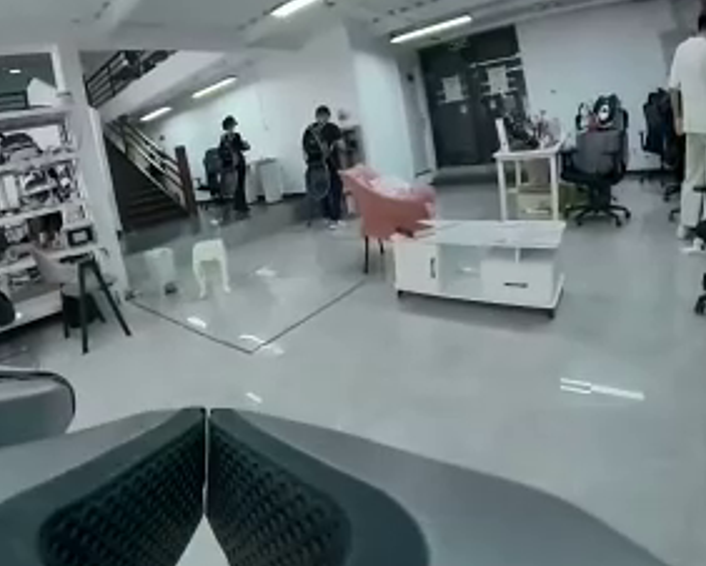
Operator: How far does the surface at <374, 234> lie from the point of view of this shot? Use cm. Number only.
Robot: 313.0
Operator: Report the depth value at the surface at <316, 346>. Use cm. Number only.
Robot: 218.8
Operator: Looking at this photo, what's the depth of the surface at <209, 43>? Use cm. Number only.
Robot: 400.1
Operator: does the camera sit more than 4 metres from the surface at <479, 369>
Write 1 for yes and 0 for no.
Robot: 0
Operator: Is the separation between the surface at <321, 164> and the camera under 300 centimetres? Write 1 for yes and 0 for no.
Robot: 0
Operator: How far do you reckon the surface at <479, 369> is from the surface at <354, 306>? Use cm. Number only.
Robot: 101.8
